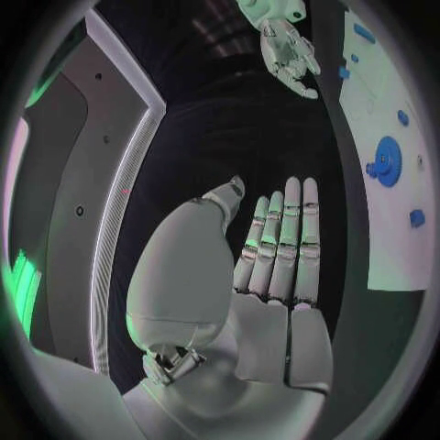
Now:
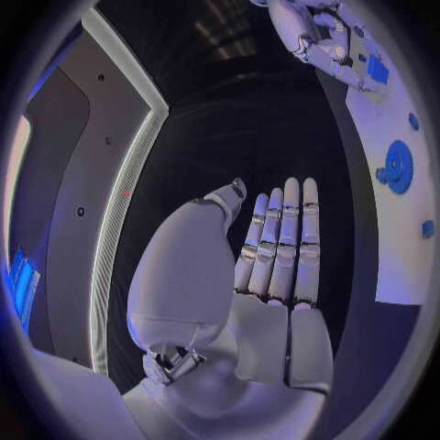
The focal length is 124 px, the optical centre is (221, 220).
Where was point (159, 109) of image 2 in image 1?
[157, 107]
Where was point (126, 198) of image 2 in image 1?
[125, 197]
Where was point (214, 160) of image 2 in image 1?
[212, 159]
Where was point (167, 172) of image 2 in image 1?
[165, 171]
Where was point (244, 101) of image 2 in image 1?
[242, 99]
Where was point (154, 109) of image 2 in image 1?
[152, 107]
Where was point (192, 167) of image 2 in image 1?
[191, 165]
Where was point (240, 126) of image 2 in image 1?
[238, 124]
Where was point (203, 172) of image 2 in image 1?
[201, 170]
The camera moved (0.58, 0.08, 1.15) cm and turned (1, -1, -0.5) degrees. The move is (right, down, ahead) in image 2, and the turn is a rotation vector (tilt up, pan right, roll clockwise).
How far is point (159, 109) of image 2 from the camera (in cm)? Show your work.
Match in image 1: (157, 107)
Lens distortion: too large to triangulate
Depth ≈ 132.0 cm
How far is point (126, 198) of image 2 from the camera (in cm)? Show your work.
Match in image 1: (125, 197)
Lens distortion: too large to triangulate
Depth ≈ 114.5 cm
